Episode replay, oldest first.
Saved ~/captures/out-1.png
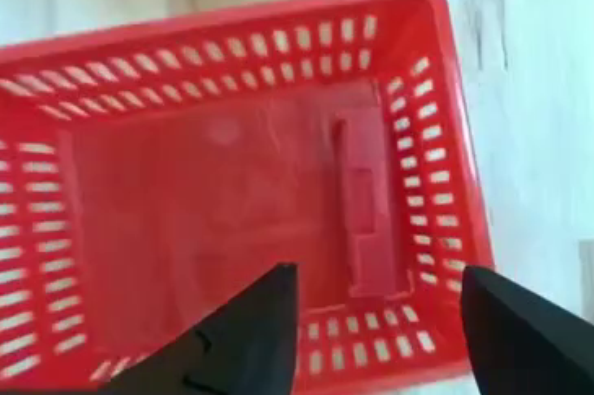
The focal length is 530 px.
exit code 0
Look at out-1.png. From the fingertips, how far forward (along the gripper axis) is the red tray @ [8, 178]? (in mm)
68
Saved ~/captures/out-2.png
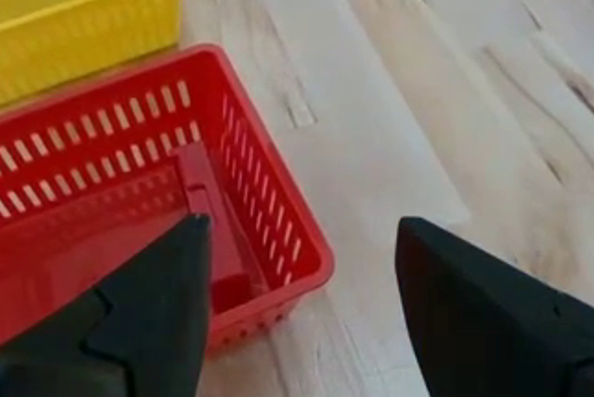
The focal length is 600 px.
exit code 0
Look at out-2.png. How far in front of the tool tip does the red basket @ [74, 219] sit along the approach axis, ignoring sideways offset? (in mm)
144
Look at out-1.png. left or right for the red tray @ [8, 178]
left
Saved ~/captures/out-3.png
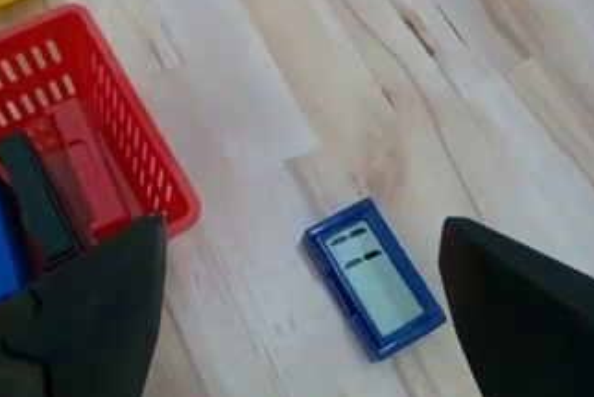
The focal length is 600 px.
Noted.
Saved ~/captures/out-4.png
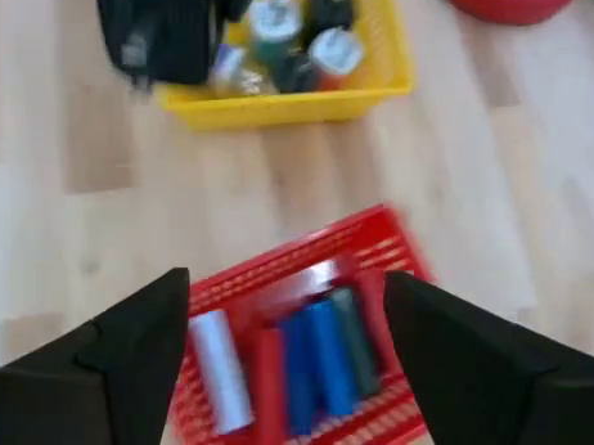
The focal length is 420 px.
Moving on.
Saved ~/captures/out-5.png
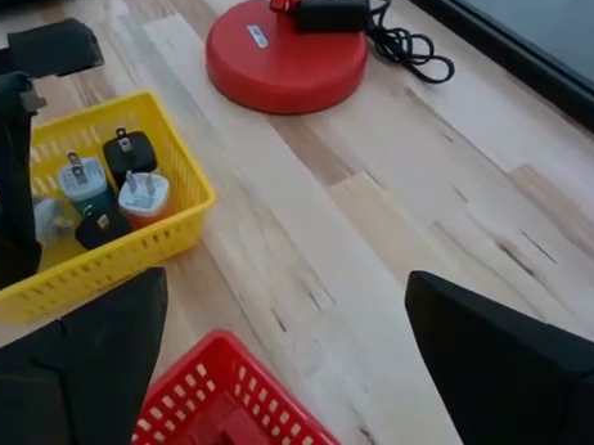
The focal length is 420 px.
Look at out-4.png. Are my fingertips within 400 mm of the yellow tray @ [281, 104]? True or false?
True.
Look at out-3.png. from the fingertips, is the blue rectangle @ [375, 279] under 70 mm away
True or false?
False.
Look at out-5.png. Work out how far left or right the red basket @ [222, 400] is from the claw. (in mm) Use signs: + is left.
25
